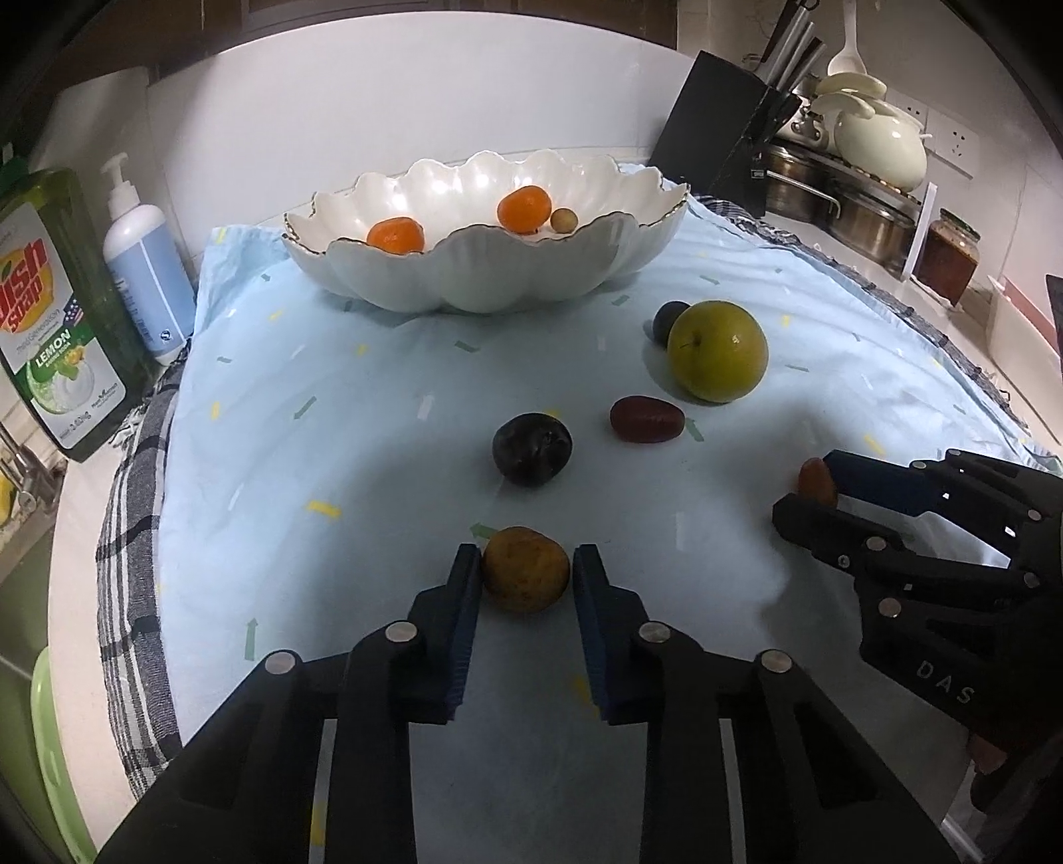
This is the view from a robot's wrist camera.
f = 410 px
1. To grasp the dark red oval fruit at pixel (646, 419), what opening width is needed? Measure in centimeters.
approximately 2.0 centimeters
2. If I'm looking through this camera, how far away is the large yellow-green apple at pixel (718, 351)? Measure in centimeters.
approximately 15.5 centimeters
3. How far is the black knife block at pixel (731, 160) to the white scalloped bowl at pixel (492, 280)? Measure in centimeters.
approximately 43.2 centimeters
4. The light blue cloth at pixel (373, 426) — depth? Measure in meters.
approximately 0.170 meters
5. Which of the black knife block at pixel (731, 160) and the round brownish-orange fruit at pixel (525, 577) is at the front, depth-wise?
the round brownish-orange fruit
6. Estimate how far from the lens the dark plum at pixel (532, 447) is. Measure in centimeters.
approximately 14.0 centimeters
